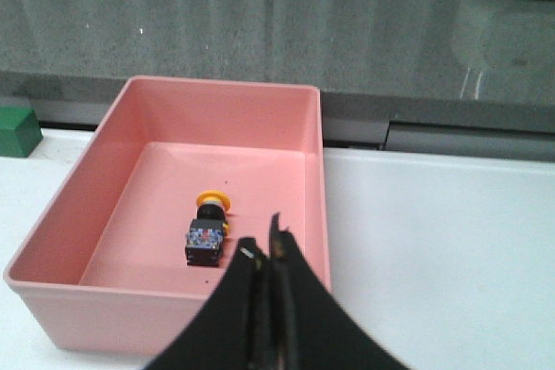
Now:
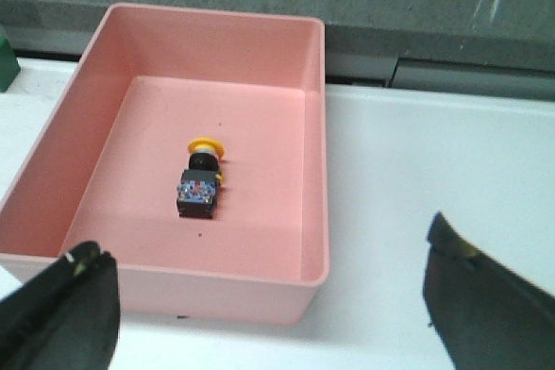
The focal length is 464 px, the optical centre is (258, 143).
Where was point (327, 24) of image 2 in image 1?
[323, 91]
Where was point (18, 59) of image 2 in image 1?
[41, 130]
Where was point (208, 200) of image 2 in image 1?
[215, 246]
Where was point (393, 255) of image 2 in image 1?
[394, 301]
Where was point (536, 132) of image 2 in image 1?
[525, 188]
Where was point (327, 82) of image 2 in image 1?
[325, 145]
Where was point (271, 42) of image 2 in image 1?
[272, 108]
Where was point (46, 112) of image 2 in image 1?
[65, 174]
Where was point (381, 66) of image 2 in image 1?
[374, 130]
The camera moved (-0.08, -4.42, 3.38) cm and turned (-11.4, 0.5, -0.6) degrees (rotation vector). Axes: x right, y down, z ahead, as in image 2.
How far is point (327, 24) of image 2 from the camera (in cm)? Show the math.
Same point in image 1: (323, 91)
Lens distortion: small
Without the rotation = (323, 91) rotated by (11.4, -0.5, 0.6) degrees = (323, -5)
Shift in y = -5 - 24 = -29 px
Pixels from centre = -5 - 143 = -148 px
Depth = (focal length · move down - pixels from centre · move ahead) / shift = (464 · (-4.42) - (-148) · 3.38) / (-29) = (-2050.88 - (-500.24)) / (-29) = -1550.64 / (-29) = 53.5 cm
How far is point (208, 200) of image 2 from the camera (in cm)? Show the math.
Same point in image 1: (215, 246)
Lens distortion: small
Without the rotation = (215, 246) rotated by (11.4, -0.5, 0.6) degrees = (211, 152)
Shift in y = 152 - 200 = -48 px
Pixels from centre = 152 - 143 = 9 px
Depth = (focal length · move down - pixels from centre · move ahead) / shift = (464 · (-4.42) - 9 · 3.38) / (-48) = (-2050.88 - 30.42) / (-48) = -2081.3 / (-48) = 43.4 cm
